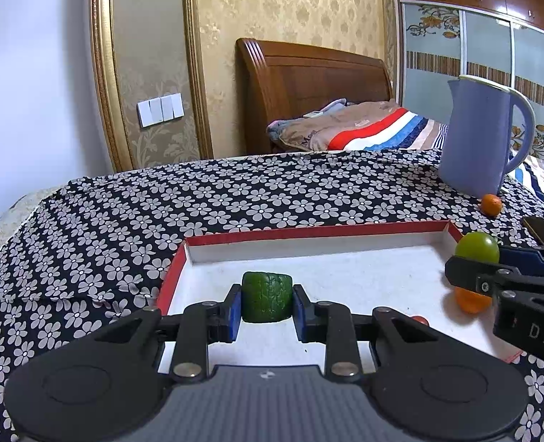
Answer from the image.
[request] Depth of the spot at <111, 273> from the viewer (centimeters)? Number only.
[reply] 28.1
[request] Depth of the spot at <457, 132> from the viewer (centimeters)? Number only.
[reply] 41.5
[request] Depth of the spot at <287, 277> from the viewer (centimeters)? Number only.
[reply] 14.9
